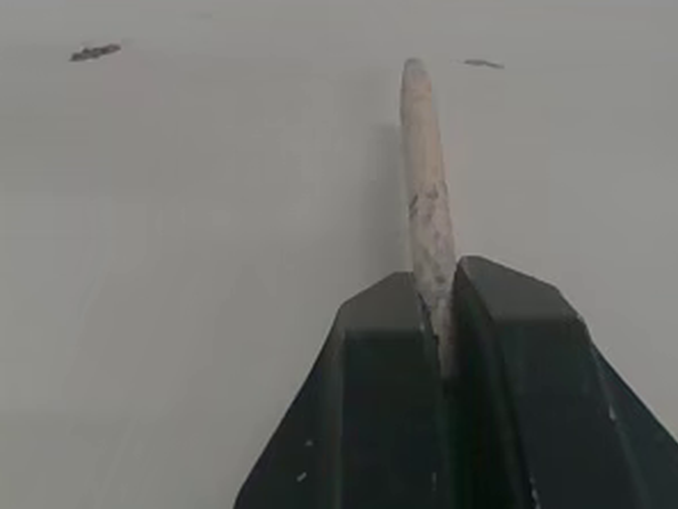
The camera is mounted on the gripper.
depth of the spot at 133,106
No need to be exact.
0.13 m.
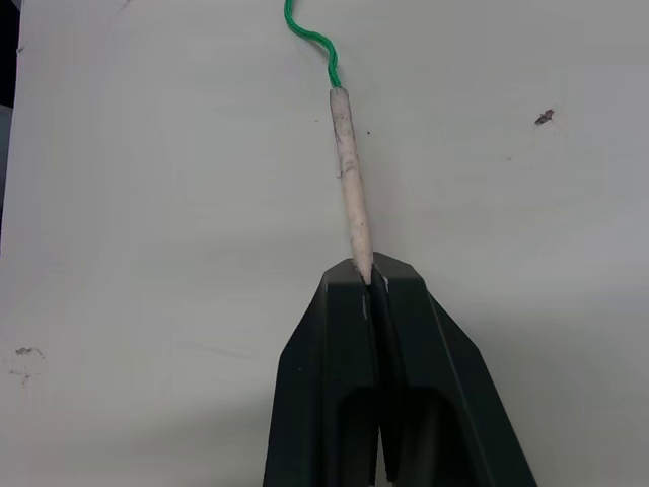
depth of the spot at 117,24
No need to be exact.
0.15 m.
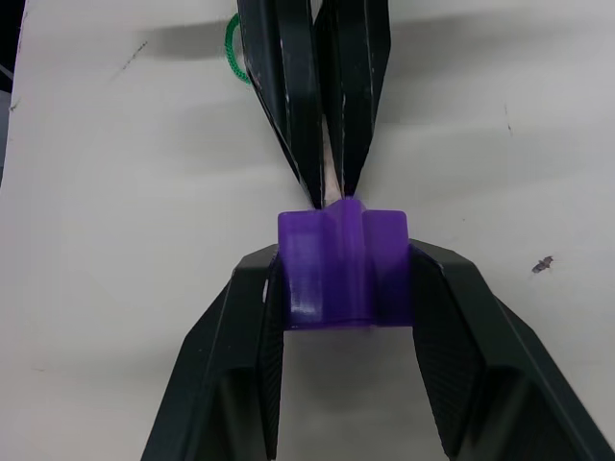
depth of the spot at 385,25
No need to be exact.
0.09 m.
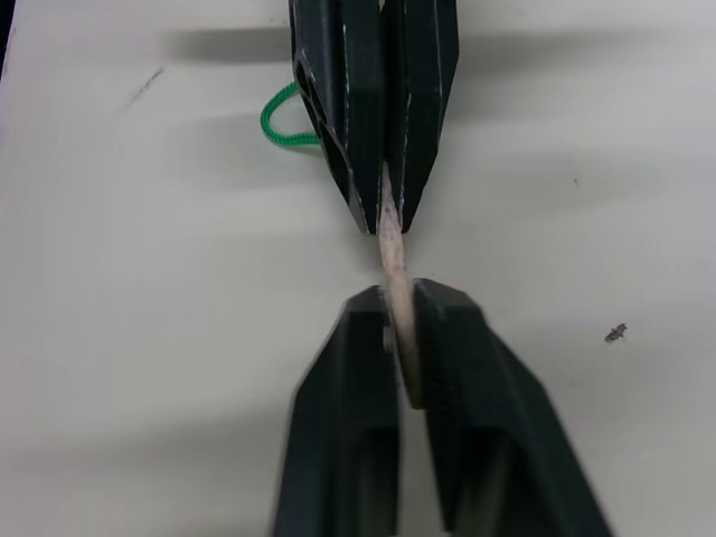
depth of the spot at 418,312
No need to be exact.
0.09 m.
